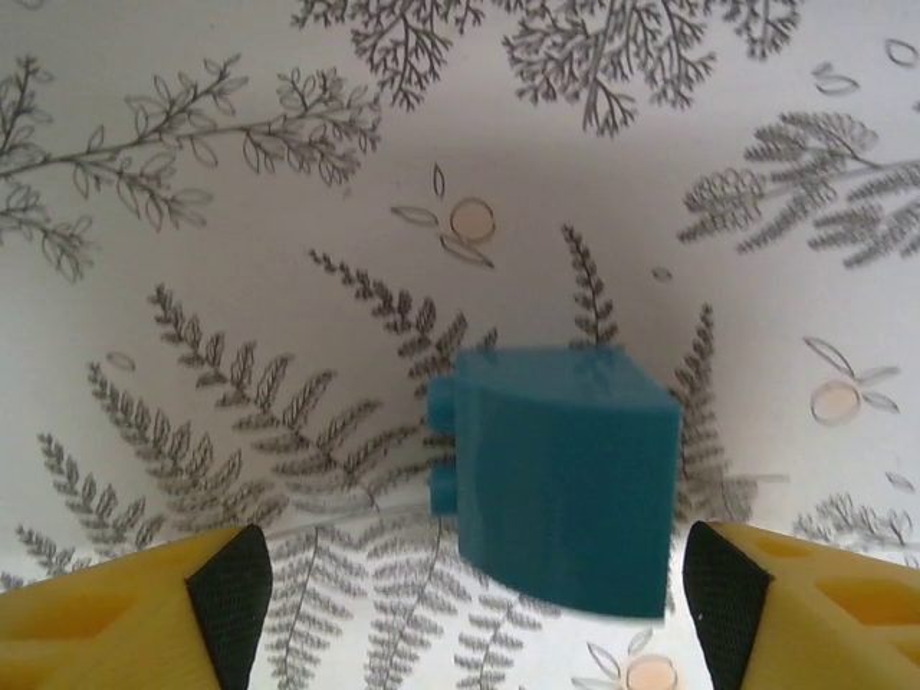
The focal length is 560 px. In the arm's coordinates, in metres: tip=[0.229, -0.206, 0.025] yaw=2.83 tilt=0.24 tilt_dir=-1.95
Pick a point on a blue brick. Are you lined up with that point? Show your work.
Blue brick: pixel (561, 475)
Going straight down, the gripper lands at: (473, 510)
Gap right in the picture ≈ 0.011 m
Gap up in the picture ≈ 0.022 m
Picture right, in the arm's axes = (cos(yaw), sin(yaw)) = (cos(2.83), sin(2.83)) = (-0.952, 0.307)
Picture up, in the arm's axes = (-sin(yaw), cos(yaw)) = (-0.307, -0.952)
Move = gap right × picture right + gap up × picture up = 0.011 × (-0.952, 0.307) + 0.022 × (-0.307, -0.952) = (-0.017, -0.018) m
New position = tip + move = (0.229, -0.206) + (-0.017, -0.018) = (0.212, -0.224) m
Length of the move = √((-0.017)² + (-0.018)²) = 0.025 m
Lined up (within 0.02 m)? 0.025 ≥ 0.02, so no
